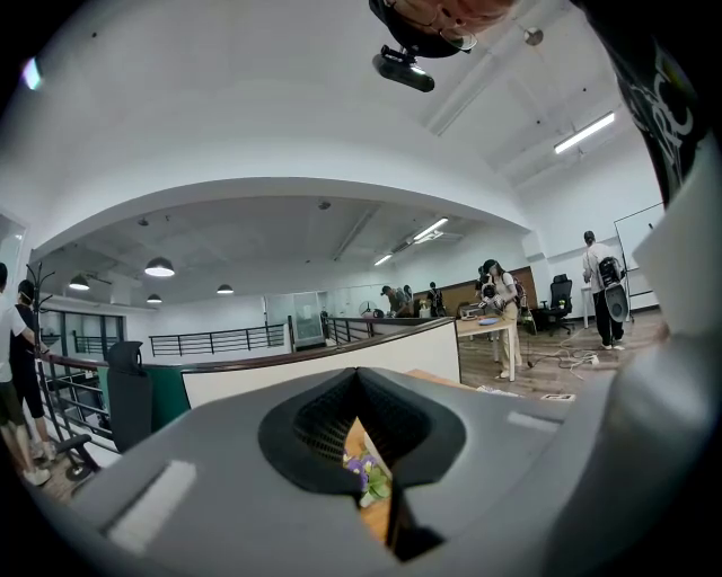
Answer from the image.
Does the surface at (252,347) or the surface at (220,221) sit farther from the camera? Answer: surface at (252,347)
how far away is the surface at (252,347) from the surface at (425,272)
Measure in metres. Round it. Leave out the unit. Answer: 6.8
How far back from the lens is the surface at (489,206)? Measure in metres. Round it. Leave out the unit. Answer: 2.0
